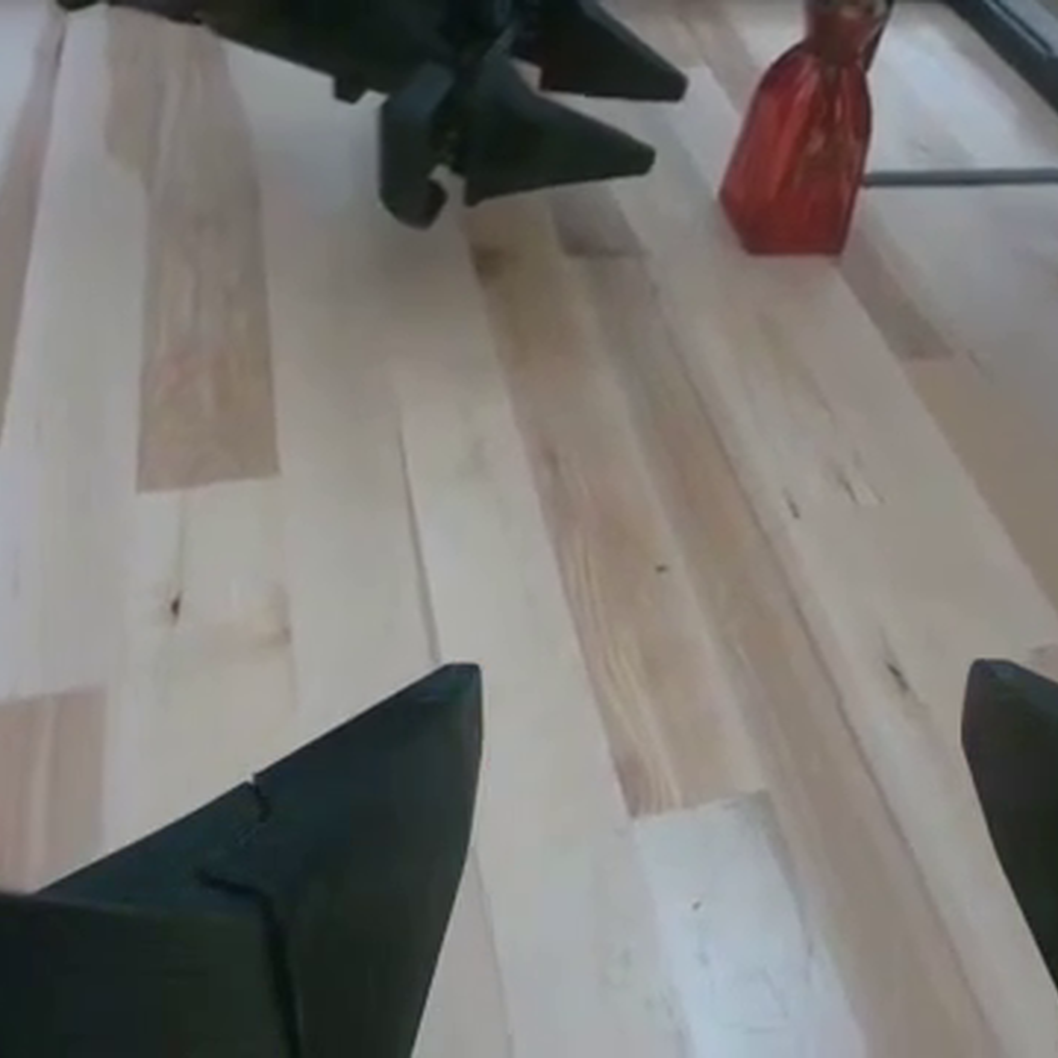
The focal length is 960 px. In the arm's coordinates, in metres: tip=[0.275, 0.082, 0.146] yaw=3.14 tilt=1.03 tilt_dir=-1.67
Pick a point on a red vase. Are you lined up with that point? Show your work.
Red vase: pixel (806, 139)
Spot straight below the gripper: (574, 1012)
Gap right in the image ≈ 0.084 m
Gap up in the image ≈ 0.350 m
Image right, in the arm's axes = (cos(yaw), sin(yaw)) = (cos(3.14), sin(3.14)) = (-1.000, 0.002)
Image up, in the arm's axes = (-sin(yaw), cos(yaw)) = (-0.002, -1.000)
Move = gap right · image right + gap up · image up = 0.084 · (-1.000, 0.002) + 0.350 · (-0.002, -1.000) = (-0.085, -0.350) m
New position = tip + move = (0.275, 0.082) + (-0.085, -0.350) = (0.190, -0.268) m
Distance to move = √((-0.085)² + (-0.350)²) = 0.360 m
Lined up (within 0.02 m)? 0.360 ≥ 0.02, so no
